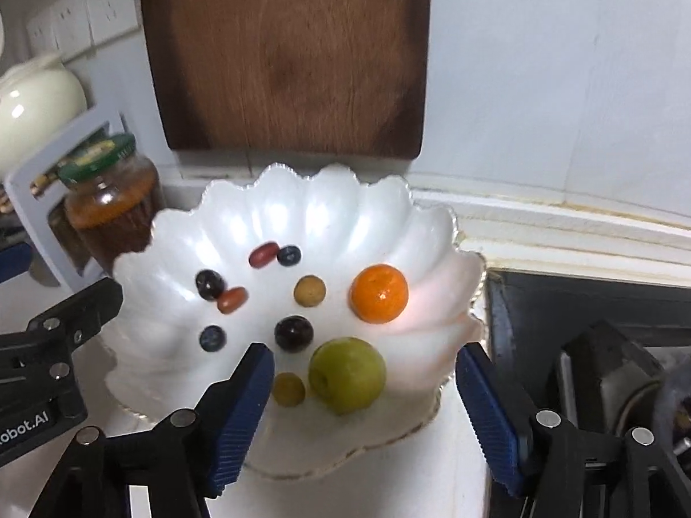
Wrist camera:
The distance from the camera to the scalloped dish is 0.29 m.
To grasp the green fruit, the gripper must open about 0.05 m.
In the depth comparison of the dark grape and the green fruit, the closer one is the green fruit.
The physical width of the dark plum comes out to 0.03 m.
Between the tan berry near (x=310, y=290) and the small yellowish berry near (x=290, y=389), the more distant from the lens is the tan berry.
